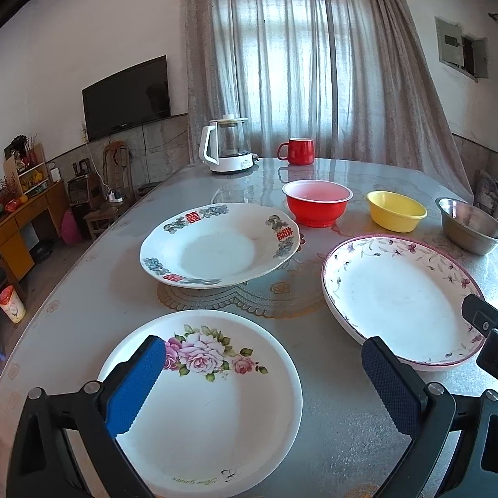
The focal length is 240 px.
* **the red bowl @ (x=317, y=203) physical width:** 0.092m.
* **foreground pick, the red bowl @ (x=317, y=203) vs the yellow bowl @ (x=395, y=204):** The red bowl.
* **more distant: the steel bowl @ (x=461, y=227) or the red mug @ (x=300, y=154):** The red mug.
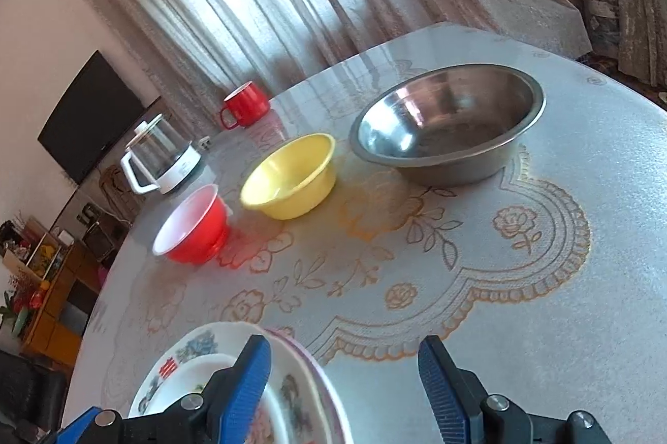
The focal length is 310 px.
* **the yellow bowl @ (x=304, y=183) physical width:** 0.096m.
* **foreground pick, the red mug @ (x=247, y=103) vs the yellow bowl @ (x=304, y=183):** The yellow bowl.
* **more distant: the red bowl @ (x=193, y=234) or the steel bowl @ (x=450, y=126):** The red bowl.
